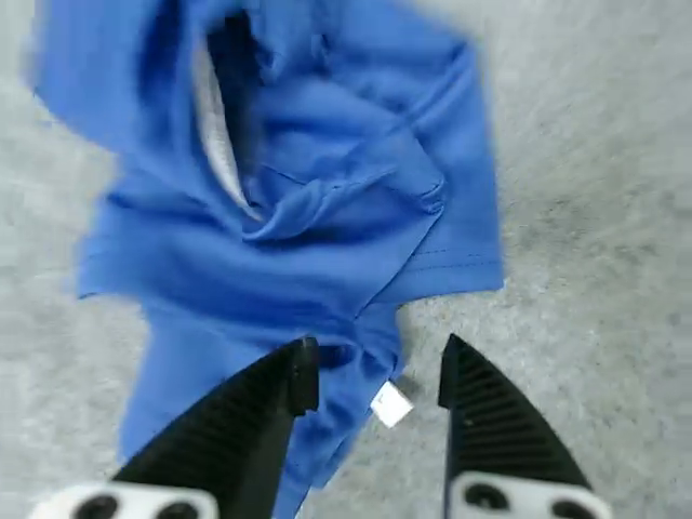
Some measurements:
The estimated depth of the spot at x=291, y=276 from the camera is 16.4 centimeters.
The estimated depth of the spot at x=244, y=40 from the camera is 14.9 centimeters.
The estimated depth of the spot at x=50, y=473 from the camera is 21.3 centimeters.
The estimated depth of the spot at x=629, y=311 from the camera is 18.6 centimeters.
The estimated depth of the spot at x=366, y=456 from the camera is 20.9 centimeters.
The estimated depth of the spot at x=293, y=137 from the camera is 16.0 centimeters.
